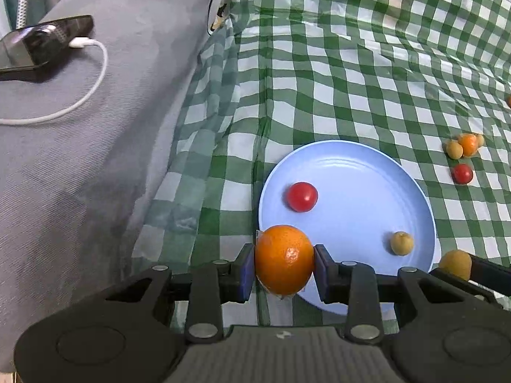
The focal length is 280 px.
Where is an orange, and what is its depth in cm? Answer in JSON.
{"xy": [283, 260], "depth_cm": 13.0}
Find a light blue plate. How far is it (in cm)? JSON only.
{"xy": [353, 173], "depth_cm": 31.6}
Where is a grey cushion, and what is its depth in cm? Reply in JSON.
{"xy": [89, 122], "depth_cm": 16.3}
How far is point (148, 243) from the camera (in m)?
0.211
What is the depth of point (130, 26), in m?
0.208
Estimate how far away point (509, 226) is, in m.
0.322
